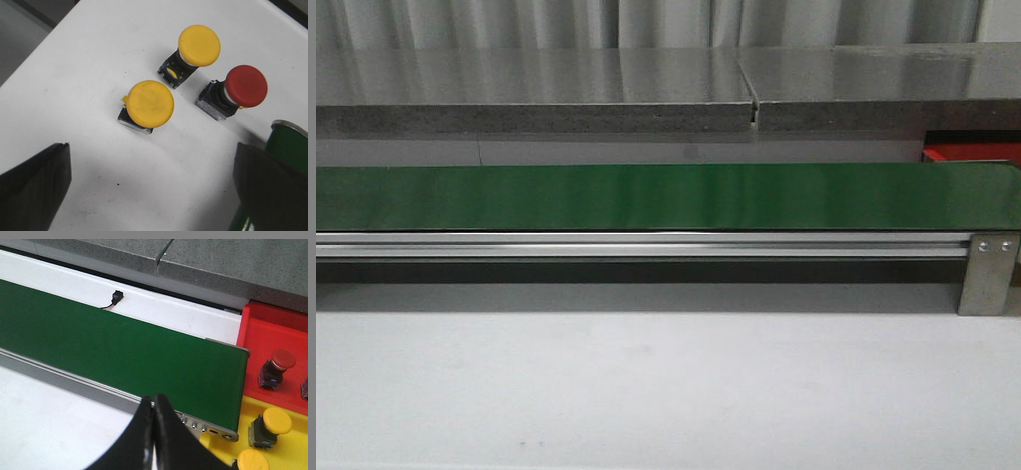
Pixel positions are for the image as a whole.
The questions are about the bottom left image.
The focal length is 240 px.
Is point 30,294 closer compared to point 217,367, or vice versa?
point 217,367

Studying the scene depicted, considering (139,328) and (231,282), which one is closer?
(139,328)

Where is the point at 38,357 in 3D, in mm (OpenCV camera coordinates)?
(-185, 13, 387)

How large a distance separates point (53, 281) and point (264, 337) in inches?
21.06

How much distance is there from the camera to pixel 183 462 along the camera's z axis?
0.063 m

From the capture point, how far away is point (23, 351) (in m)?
0.393

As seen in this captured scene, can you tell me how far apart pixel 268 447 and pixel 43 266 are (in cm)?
67.7

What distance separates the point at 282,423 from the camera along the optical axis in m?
0.320

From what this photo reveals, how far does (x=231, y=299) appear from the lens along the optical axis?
550 mm

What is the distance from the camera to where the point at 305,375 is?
460 mm

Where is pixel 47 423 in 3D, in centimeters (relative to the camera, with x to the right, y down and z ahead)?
(-17.0, 12.1, 38.7)

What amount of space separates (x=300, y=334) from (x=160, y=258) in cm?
35.4

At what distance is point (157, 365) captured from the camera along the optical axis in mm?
384

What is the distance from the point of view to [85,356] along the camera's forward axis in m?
0.391

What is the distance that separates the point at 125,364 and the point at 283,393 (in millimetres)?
291

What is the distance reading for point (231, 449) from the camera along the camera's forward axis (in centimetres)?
37.0

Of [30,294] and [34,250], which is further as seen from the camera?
[34,250]
